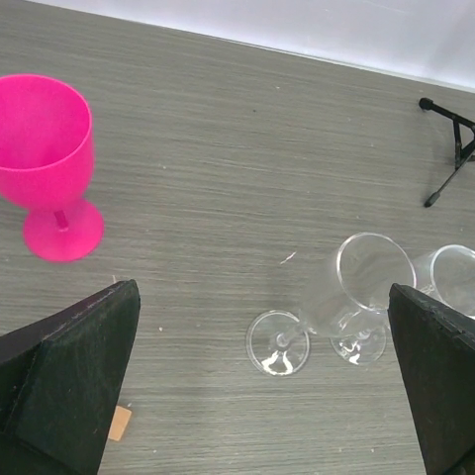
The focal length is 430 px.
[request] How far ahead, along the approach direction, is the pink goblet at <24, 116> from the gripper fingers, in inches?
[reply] 7.8 in
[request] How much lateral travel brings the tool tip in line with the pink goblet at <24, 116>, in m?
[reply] left 0.184 m
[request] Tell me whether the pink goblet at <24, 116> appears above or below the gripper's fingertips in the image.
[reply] above
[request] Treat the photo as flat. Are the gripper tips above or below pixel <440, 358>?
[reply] above
